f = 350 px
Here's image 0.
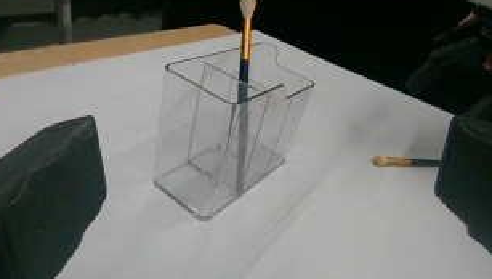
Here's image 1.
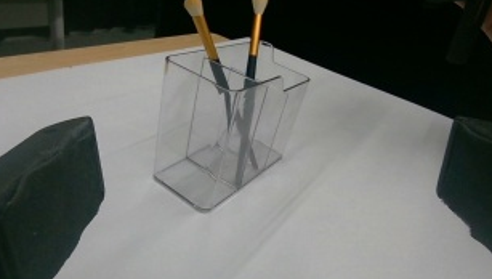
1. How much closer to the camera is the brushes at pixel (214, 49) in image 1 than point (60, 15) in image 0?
139 cm.
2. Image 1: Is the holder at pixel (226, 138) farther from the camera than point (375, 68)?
No.
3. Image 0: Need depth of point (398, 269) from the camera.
27 cm.
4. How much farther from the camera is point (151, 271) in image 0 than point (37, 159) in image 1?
15 cm.
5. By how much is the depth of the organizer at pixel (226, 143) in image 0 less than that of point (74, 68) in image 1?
20 cm.
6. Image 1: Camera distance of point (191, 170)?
26 cm.
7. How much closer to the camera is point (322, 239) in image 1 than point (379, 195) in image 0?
7 cm.
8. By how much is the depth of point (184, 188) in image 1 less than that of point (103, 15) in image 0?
216 cm.
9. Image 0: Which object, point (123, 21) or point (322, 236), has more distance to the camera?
Point (123, 21).
